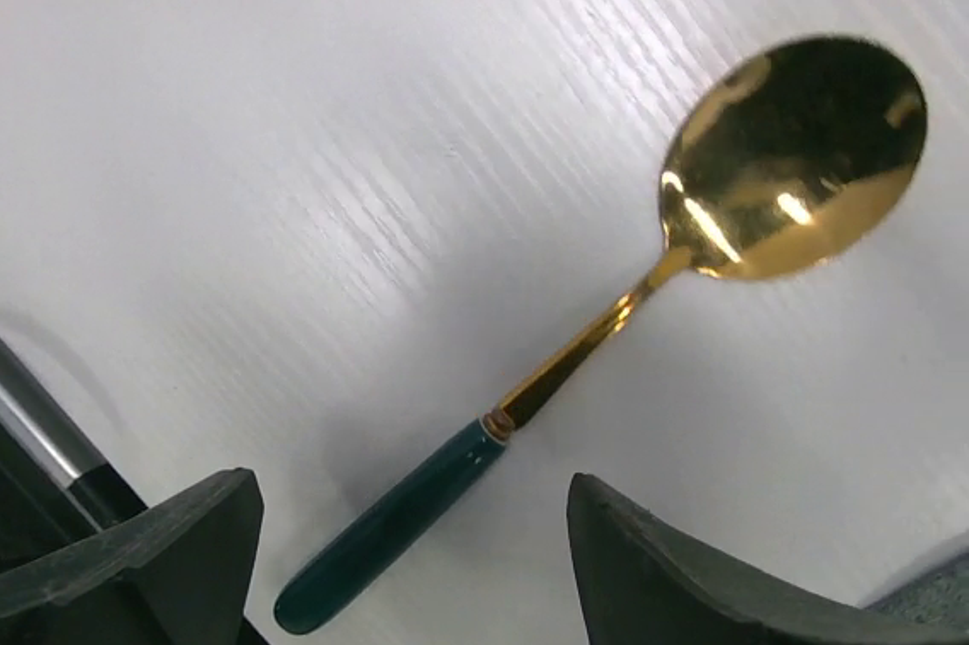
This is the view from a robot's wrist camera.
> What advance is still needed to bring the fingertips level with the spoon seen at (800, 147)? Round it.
4 cm forward.
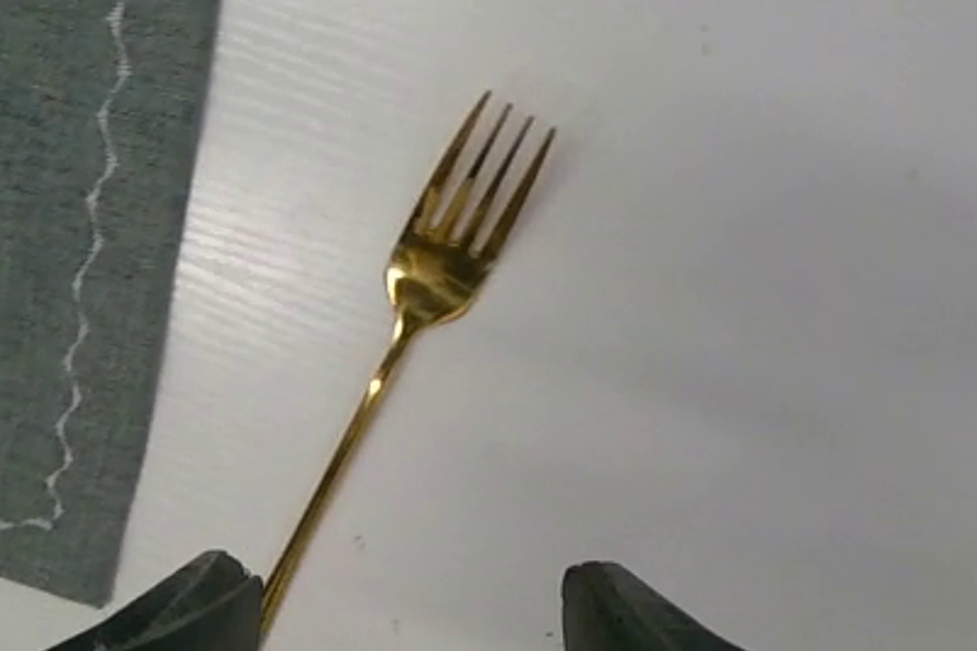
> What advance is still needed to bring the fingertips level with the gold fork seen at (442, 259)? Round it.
11 cm forward.
